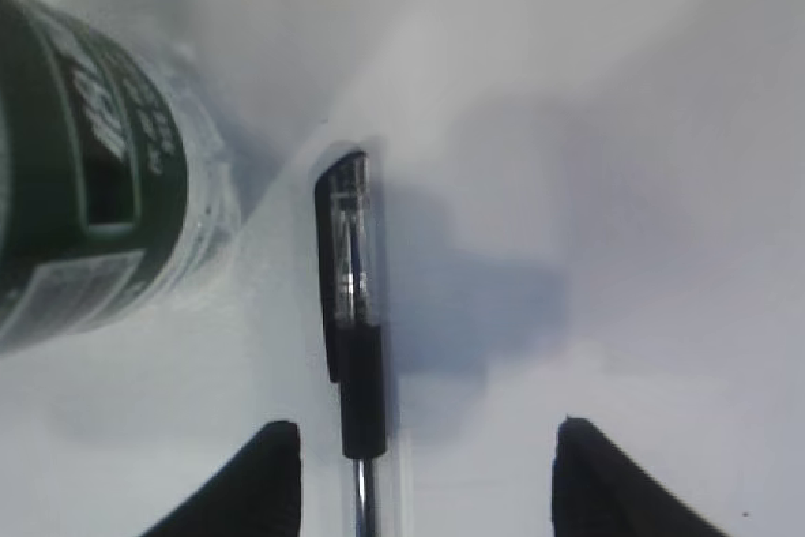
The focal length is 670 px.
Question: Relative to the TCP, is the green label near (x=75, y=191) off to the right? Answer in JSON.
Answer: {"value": false}

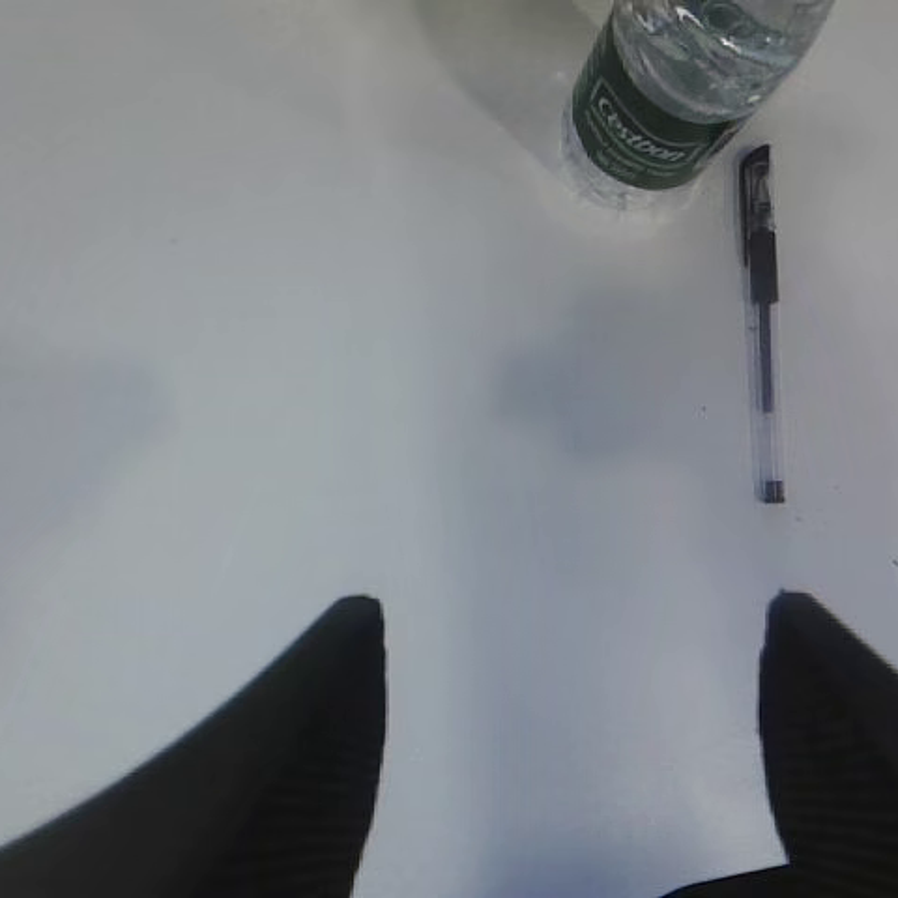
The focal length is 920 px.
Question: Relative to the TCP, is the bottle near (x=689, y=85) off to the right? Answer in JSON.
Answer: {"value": true}

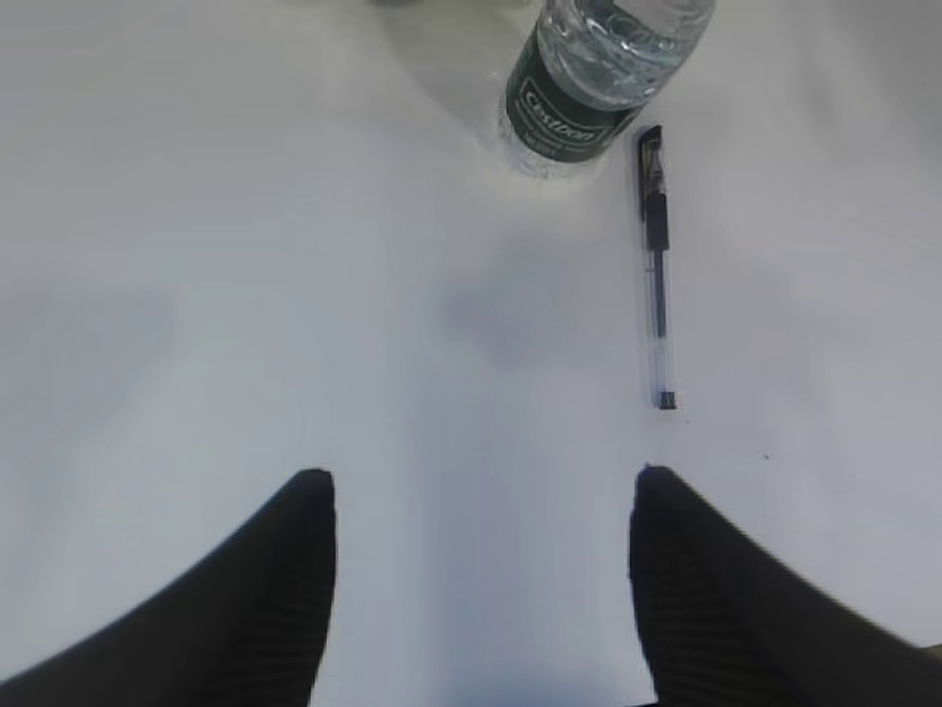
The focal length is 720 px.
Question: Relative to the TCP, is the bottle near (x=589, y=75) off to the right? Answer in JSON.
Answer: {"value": true}

